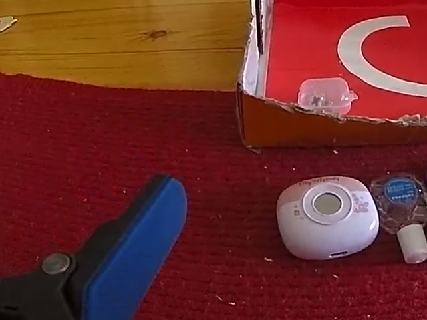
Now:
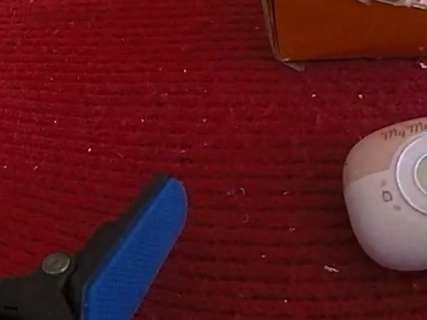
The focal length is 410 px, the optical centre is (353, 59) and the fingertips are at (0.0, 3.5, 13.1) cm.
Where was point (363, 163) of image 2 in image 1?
[286, 198]
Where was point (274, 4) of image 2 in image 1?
[243, 113]
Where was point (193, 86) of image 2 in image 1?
[192, 159]
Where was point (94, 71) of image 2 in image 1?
[126, 146]
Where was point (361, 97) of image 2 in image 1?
[294, 169]
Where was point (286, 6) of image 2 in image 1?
[249, 115]
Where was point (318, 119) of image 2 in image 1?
[267, 180]
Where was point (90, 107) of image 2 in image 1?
[124, 167]
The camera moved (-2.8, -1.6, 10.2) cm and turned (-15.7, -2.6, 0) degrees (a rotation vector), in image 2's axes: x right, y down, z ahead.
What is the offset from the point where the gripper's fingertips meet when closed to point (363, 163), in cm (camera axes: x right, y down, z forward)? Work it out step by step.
In image 1: (286, 198)
Lens distortion: too large to triangulate
Depth ≈ 11.6 cm
Right of the camera = (x - centre x) * depth / focal length = (363 - 353) * 11.6 / 410 = 0.3 cm
Down from the camera = (y - centre y) * depth / focal length = (163 - 59) * 11.6 / 410 = 2.9 cm
Offset = (right, down, depth) - fingertips = (0.3, 2.9, 11.6) - (0.0, 3.5, 13.1) = (0.3, -0.6, -1.5) cm
Would closing now pinch that exact spot? yes
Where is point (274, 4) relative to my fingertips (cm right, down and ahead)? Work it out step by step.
In image 1: (243, 113)
Lens distortion: too large to triangulate
Depth ≈ 14.0 cm
Right of the camera = (x - centre x) * depth / focal length = (274 - 353) * 14.0 / 410 = -2.7 cm
Down from the camera = (y - centre y) * depth / focal length = (4 - 59) * 14.0 / 410 = -1.9 cm
Offset = (right, down, depth) - fingertips = (-2.7, -1.9, 14.0) - (0.0, 3.5, 13.1) = (-2.7, -5.4, 0.9) cm
Would closing now pinch that exact spot? no
